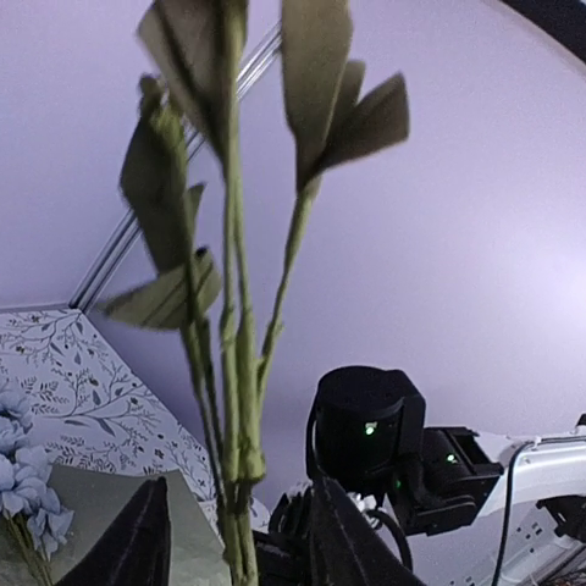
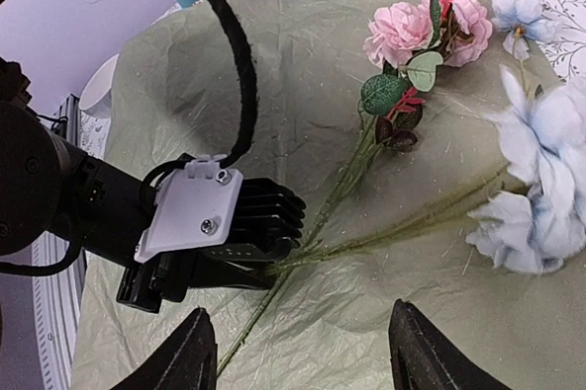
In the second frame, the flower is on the right.
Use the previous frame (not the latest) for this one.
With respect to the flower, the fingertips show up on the right side of the frame.
